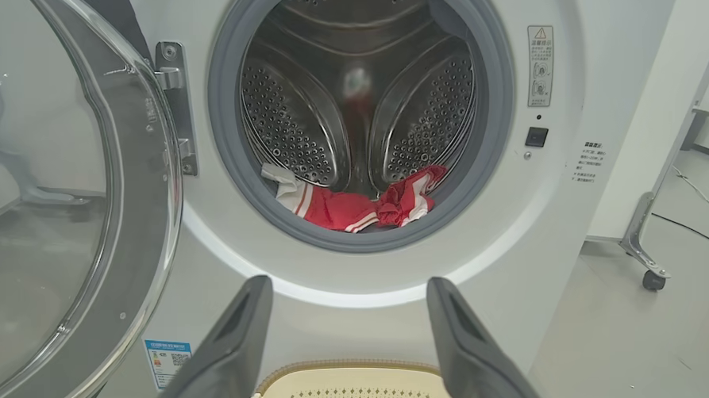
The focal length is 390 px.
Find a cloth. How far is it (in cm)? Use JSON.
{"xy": [340, 210], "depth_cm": 51.9}
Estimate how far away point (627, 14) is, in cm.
35.9
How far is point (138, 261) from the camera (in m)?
0.31
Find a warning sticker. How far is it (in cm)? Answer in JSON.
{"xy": [541, 32], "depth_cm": 37.8}
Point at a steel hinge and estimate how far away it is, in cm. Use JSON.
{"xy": [170, 63], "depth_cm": 38.9}
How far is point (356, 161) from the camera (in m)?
0.82
